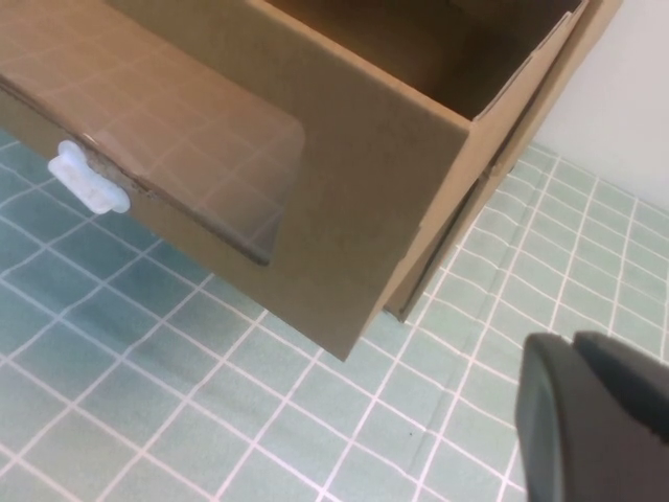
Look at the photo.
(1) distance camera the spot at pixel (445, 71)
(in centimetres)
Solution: About 42.2 centimetres.
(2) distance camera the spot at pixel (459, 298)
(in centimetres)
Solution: About 49.7 centimetres.
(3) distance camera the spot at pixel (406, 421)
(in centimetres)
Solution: About 40.0 centimetres.
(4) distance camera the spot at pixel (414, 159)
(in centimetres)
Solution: About 17.7 centimetres.
